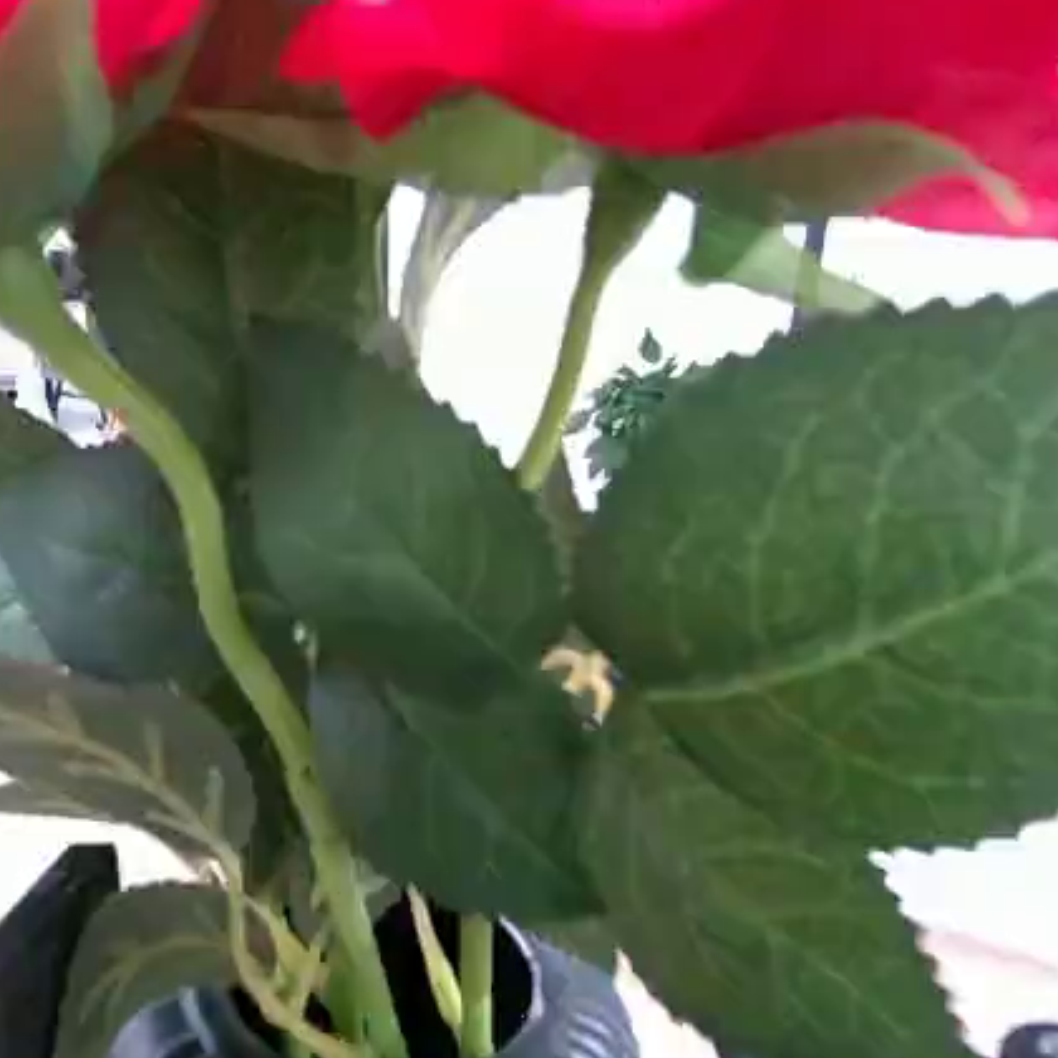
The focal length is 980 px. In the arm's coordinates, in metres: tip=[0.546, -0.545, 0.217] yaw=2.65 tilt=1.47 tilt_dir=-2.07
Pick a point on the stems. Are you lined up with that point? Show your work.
Stems: at (306, 782)
Where the gripper would land if lowered vertically: (399, 1006)
Gap right in the picture ≈ -0.015 m
Gap up in the picture ≈ -0.019 m (measured parallel to the ground, though from here the point appears above the landing spot)
Picture right, in the arm's axes = (cos(yaw), sin(yaw)) = (cos(2.65), sin(2.65)) = (-0.882, 0.472)
Picture up, in the arm's axes = (-sin(yaw), cos(yaw)) = (-0.472, -0.882)
Move = gap right * picture right + gap up * picture up = -0.015 * (-0.882, 0.472) + (-0.019) * (-0.472, -0.882) = (0.022, 0.010) m
New position = tip + move = (0.546, -0.545) + (0.022, 0.010) = (0.568, -0.535) m
Length of the move = sqrt(0.022^2 + 0.010^2) = 0.024 m
Lined up (within 0.02 m)? 0.024 >= 0.02, so no
